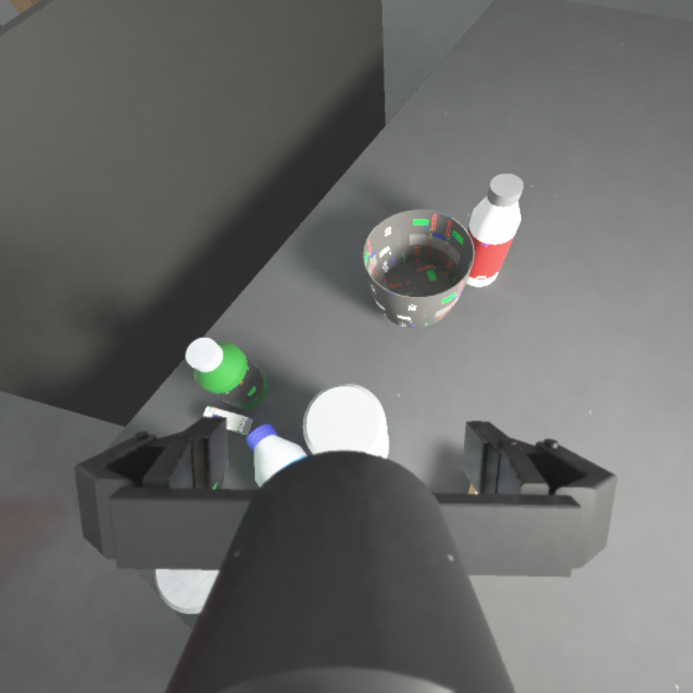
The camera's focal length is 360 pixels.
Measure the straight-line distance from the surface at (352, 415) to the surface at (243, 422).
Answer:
17.0 cm
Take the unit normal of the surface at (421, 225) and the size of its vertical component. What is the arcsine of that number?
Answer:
2°
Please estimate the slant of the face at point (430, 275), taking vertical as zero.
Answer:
90°
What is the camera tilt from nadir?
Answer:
25°
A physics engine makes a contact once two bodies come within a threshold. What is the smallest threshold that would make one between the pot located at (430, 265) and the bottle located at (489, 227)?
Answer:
0.5 cm
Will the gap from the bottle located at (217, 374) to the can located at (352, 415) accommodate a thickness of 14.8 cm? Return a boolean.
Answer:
false
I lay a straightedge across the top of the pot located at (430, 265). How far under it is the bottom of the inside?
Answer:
8.2 cm
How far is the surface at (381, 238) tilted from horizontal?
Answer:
88°
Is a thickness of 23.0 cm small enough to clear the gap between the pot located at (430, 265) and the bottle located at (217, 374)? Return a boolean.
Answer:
false
